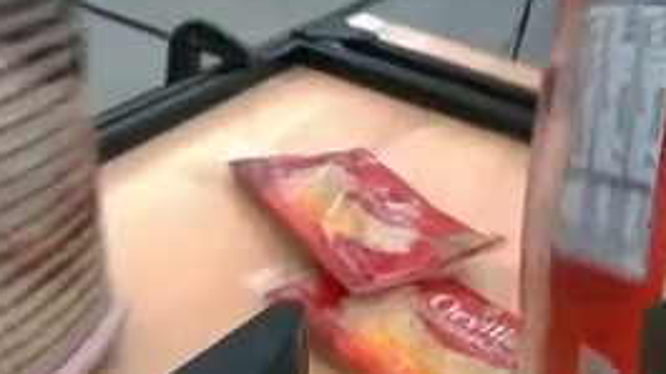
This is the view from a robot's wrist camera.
Question: Need to know how much deeper pixel (x=277, y=299) is than pixel (x=28, y=164). Measure in cm. Roughly is fine. Number only.
Answer: 11

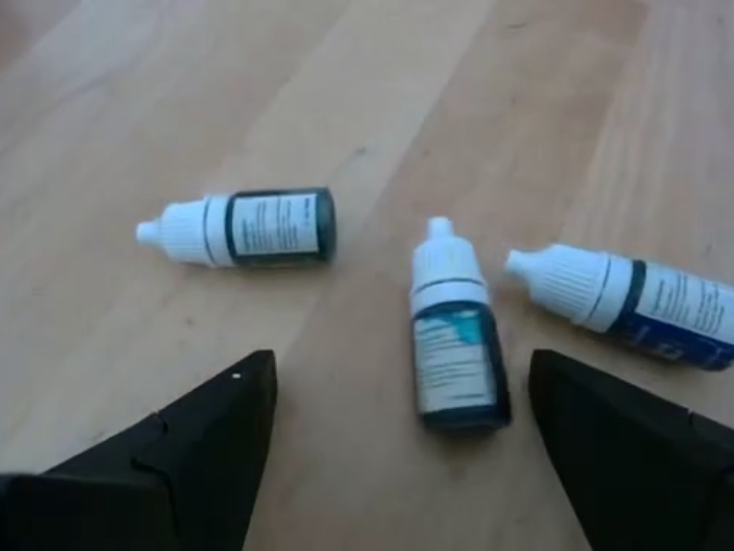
Question: Need to know how much deeper pixel (x=381, y=182) is than pixel (x=248, y=427). Measure in cm. Roughly is fine. Number only.
Answer: 5

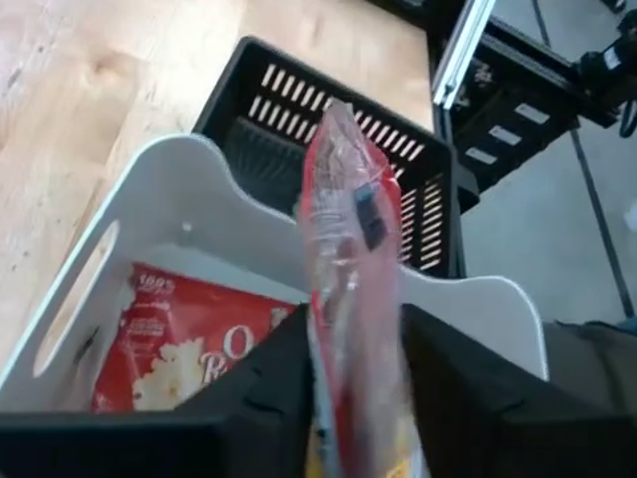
Question: Need to know how much deeper pixel (x=619, y=206) is than pixel (x=629, y=349). Measure in cm. Roughly is fine. Number only.
Answer: 160

